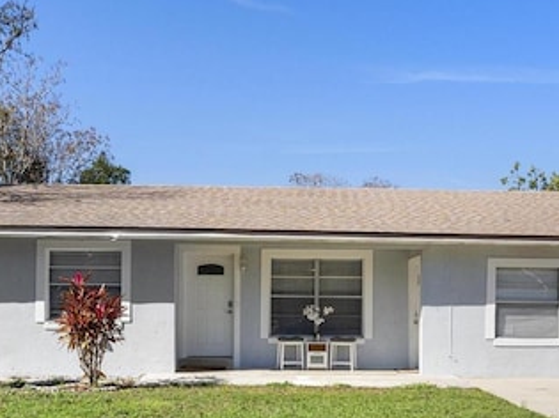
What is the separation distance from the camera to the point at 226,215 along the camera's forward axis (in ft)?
48.3

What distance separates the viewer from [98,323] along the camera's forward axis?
39.5 feet

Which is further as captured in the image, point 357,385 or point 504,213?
point 504,213

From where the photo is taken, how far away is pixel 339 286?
15228 mm

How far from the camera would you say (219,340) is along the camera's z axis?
15.4m

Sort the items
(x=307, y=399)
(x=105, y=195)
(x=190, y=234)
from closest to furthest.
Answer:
(x=307, y=399) < (x=190, y=234) < (x=105, y=195)

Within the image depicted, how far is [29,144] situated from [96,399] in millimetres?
21531

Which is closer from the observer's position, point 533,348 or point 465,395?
point 465,395

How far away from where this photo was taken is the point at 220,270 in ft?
50.6

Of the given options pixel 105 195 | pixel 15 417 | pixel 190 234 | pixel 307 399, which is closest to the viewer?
pixel 15 417

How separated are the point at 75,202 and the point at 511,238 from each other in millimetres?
7716

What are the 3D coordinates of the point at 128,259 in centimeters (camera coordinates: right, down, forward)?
(-253, 85, 1392)

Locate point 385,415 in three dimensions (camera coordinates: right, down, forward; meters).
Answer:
(1.24, 2.43, 9.99)

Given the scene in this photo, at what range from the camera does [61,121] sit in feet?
105

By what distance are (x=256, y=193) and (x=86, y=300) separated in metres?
5.68

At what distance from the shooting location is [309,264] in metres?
15.2

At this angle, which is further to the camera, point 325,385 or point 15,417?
point 325,385

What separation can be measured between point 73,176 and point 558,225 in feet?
76.3

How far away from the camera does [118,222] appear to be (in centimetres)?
1381

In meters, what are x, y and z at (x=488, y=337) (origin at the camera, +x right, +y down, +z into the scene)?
(3.50, 2.16, 14.37)

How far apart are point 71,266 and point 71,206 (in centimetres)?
145

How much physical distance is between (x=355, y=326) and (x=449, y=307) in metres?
1.81

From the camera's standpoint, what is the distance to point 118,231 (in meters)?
13.4
